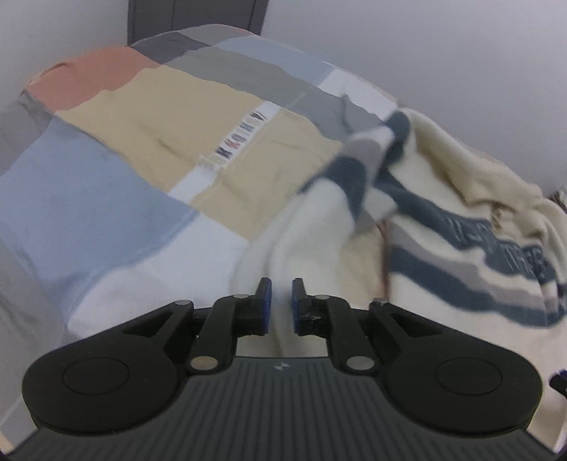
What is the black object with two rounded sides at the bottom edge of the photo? It is the gripper of the robot or hand-held device that carries the camera.
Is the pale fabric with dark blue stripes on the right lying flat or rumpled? It is rumpled, with several folds and creases.
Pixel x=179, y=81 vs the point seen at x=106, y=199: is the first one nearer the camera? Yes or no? no
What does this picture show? A black robot gripper is over a pale cloth with dark stripes, which lies on a surface patterned with broad bands of blue, yellow, red, grey and white.
